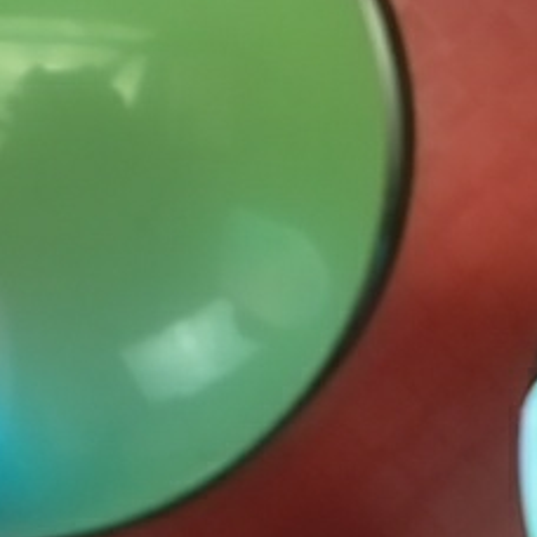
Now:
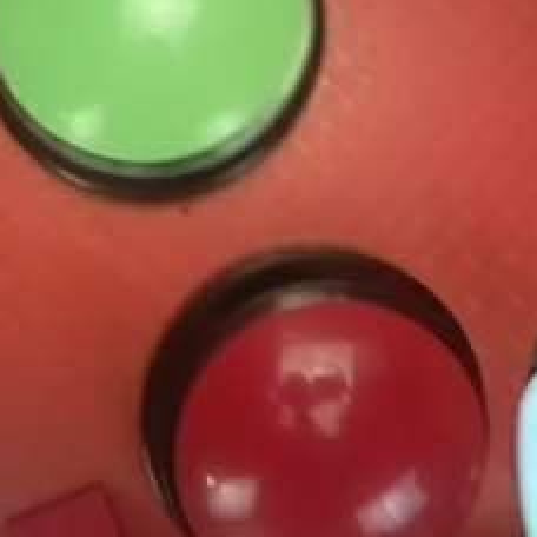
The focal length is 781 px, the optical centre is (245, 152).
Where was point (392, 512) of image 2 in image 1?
out of view
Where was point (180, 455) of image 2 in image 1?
out of view
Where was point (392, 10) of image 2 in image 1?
out of view
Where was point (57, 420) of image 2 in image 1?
out of view
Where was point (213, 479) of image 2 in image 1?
out of view
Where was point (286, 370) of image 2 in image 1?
out of view
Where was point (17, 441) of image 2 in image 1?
out of view
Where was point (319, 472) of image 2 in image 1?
out of view
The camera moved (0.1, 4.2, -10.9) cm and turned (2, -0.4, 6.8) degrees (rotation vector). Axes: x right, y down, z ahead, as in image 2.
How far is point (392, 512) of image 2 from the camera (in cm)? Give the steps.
In image 1: out of view, so can't triangulate
Estimated depth: about 17.1 cm
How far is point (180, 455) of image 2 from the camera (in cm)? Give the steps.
In image 1: out of view, so can't triangulate
Estimated depth: about 17.0 cm
